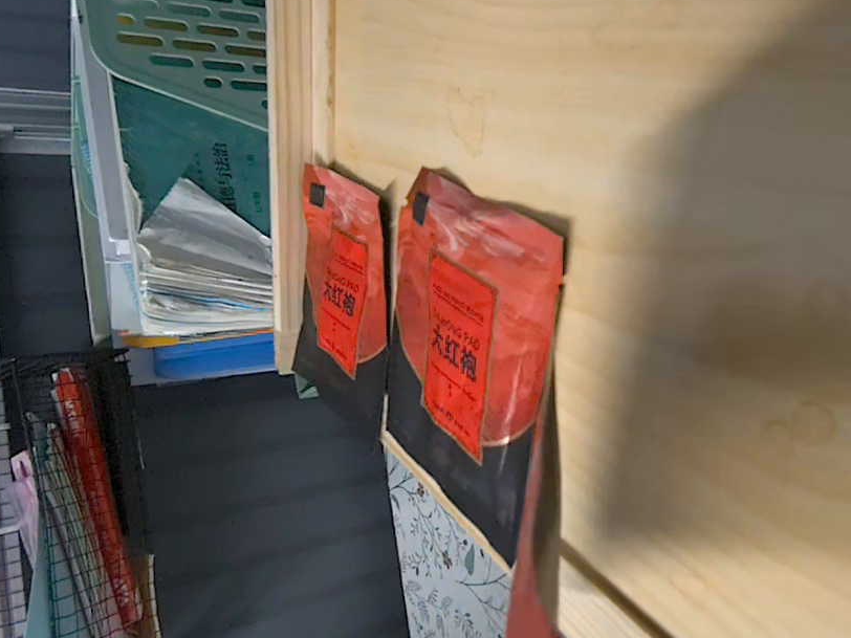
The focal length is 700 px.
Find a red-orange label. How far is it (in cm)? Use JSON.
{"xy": [464, 298], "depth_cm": 19.6}
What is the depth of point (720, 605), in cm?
13.3
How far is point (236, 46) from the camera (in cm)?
47.6
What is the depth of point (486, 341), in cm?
18.9
